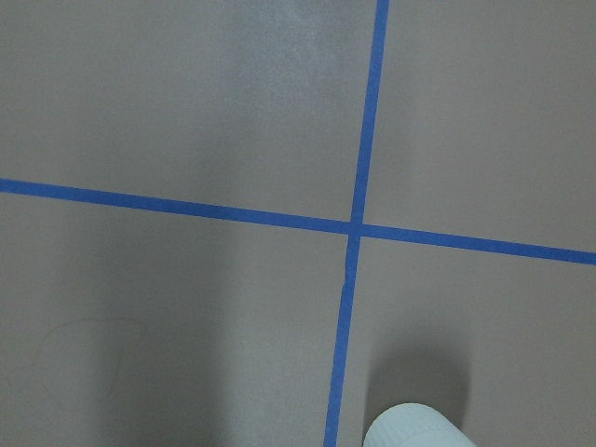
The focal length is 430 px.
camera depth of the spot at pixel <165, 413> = 32 centimeters
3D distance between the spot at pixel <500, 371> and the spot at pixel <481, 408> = 3 centimeters
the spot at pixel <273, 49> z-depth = 34 centimeters
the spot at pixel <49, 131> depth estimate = 32 centimeters
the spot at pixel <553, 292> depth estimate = 35 centimeters
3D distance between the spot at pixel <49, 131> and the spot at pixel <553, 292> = 42 centimeters
